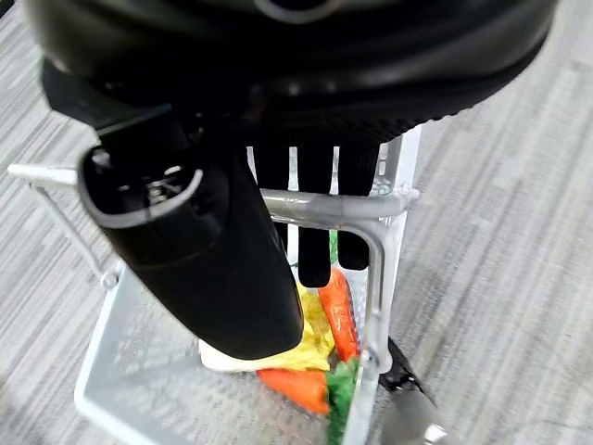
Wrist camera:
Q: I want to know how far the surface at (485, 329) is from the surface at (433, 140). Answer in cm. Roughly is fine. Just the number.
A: 45
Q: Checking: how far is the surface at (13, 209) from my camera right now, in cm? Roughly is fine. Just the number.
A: 97
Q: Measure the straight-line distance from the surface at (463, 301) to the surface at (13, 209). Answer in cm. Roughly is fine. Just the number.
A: 141
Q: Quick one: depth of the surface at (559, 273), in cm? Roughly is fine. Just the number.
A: 55
